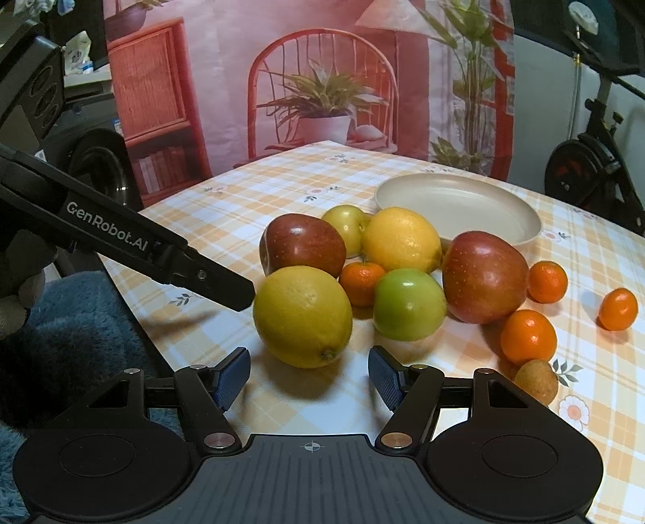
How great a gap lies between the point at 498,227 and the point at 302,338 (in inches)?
11.01

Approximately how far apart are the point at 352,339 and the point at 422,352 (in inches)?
1.83

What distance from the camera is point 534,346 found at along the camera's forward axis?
13.6cm

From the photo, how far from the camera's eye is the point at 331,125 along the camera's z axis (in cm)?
72.0

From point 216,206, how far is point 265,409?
1.066ft

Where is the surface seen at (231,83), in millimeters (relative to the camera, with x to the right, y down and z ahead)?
(-189, -487, 604)

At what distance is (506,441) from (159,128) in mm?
818

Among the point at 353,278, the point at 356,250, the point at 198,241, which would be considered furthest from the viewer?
the point at 198,241

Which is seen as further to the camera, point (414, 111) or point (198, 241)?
point (414, 111)

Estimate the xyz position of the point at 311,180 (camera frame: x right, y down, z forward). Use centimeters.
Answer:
(0.4, -15.9, 45.6)

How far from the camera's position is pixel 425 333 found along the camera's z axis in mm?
168

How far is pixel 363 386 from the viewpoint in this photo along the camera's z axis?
165mm

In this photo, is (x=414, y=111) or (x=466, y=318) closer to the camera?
(x=466, y=318)

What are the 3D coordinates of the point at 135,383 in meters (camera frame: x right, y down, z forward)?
(-0.051, 0.030, 0.075)

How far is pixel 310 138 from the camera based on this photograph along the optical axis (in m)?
0.736

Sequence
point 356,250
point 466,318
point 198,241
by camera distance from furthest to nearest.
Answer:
point 198,241 > point 356,250 > point 466,318

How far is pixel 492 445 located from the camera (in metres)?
0.049

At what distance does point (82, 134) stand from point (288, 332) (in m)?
1.133

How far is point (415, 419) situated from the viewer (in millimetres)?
65

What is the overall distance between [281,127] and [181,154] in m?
0.268

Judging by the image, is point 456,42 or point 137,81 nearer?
point 137,81

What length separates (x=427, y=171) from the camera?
1.543 ft

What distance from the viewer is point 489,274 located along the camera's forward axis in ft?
0.501
